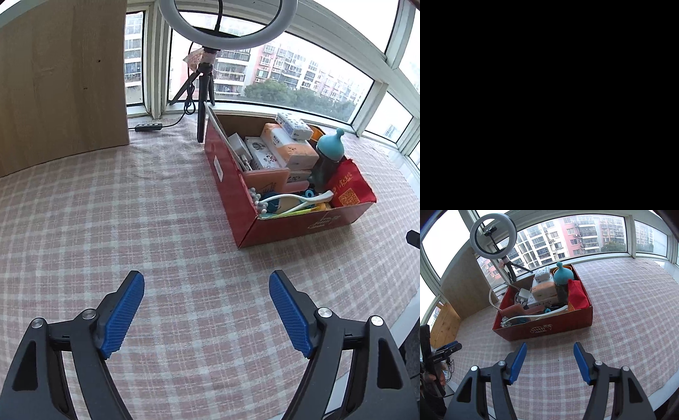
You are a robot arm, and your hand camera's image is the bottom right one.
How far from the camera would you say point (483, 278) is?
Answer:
45.3 centimeters
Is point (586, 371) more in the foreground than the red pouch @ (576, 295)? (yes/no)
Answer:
Yes
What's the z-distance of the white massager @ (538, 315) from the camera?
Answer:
31.0 centimeters
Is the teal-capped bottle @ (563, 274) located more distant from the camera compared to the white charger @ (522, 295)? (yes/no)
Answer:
No
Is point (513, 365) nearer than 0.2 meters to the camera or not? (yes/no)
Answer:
Yes
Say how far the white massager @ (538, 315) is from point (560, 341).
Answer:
10.5 centimeters
